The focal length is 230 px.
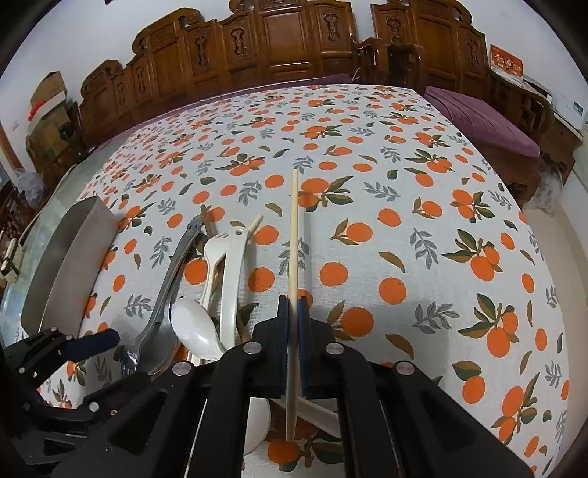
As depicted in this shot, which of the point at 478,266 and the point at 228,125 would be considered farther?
the point at 228,125

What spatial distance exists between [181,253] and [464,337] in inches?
9.56

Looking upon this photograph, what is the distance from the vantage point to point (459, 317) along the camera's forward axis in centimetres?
12.6

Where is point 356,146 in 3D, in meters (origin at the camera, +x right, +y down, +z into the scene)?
(0.081, -0.131, 0.261)

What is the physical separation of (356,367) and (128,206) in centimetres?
34.9

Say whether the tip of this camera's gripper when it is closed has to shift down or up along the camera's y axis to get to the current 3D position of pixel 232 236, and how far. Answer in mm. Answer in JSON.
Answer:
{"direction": "up", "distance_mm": 46}

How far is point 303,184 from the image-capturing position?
0.746 ft

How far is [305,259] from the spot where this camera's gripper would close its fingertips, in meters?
0.05

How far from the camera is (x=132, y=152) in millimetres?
424

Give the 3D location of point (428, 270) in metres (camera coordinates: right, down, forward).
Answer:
(0.105, 0.017, 0.152)

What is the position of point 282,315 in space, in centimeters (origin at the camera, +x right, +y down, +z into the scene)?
(-0.5, 3.1, 10.2)

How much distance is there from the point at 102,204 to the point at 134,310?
15.7 centimetres

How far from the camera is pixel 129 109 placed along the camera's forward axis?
3.373ft

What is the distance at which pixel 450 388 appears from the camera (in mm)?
100

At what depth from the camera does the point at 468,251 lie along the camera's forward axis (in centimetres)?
15.4

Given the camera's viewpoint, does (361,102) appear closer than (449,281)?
No

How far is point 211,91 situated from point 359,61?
79.9 centimetres

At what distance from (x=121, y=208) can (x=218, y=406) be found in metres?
0.35

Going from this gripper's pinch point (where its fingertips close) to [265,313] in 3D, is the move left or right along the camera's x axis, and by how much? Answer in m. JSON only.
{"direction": "left", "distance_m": 0.020}

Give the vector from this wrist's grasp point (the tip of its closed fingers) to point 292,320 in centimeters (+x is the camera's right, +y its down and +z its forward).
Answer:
(-0.1, 0.0, -1.9)

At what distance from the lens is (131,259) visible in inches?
8.09

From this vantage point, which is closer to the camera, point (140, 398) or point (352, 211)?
point (140, 398)

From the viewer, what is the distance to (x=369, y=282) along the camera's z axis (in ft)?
0.51

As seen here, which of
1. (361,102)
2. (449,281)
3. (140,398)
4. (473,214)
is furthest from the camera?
(361,102)

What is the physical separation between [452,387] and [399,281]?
0.09 meters

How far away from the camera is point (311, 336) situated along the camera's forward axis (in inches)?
3.41

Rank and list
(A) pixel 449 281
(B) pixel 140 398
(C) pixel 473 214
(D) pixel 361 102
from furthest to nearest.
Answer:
1. (D) pixel 361 102
2. (C) pixel 473 214
3. (A) pixel 449 281
4. (B) pixel 140 398
